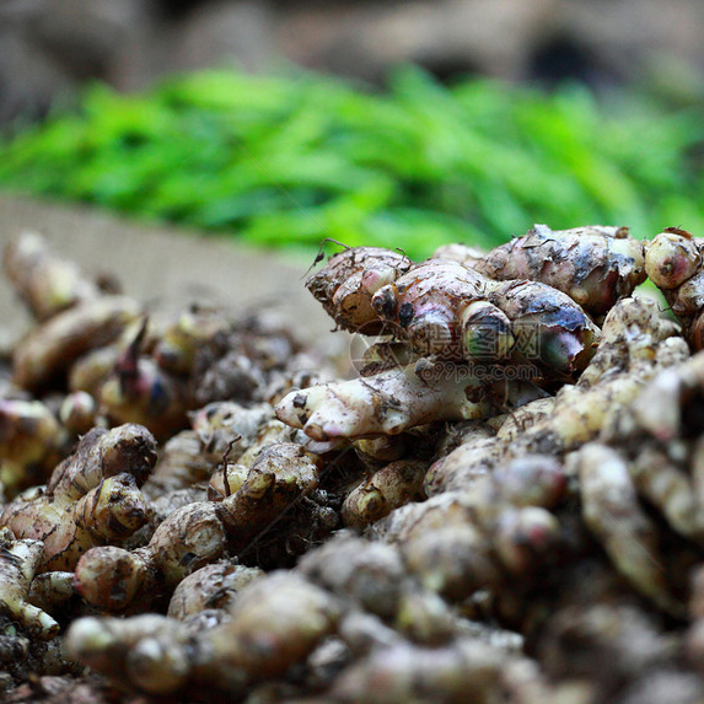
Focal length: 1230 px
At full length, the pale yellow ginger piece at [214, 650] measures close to 9.1 cm.
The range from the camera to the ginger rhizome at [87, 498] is 53.7 cm.
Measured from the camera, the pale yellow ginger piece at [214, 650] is 42.3 cm away.
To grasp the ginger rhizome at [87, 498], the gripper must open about 4.4 cm.
